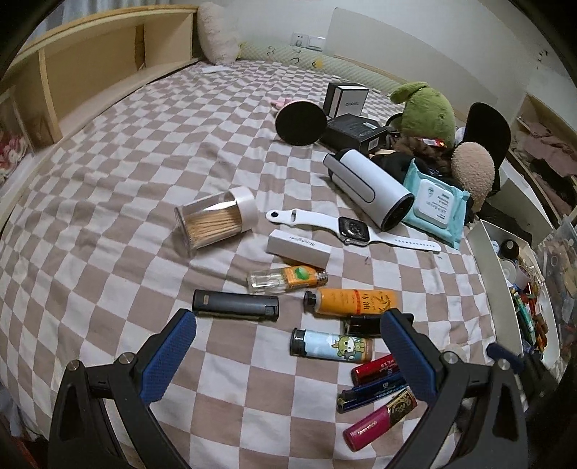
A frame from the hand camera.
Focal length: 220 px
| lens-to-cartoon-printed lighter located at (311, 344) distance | 7.0 inches |
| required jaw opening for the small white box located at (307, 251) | 1.0 inches |
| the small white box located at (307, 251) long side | 2.5 inches |
